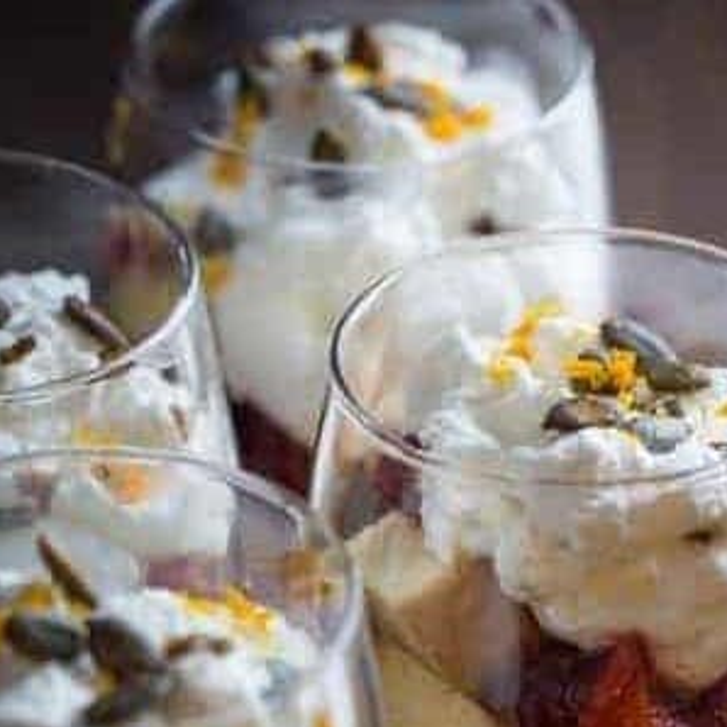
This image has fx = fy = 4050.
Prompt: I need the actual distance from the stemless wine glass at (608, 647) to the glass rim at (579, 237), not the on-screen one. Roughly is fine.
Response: 8 cm

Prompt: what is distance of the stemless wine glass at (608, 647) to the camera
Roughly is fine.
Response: 49 cm

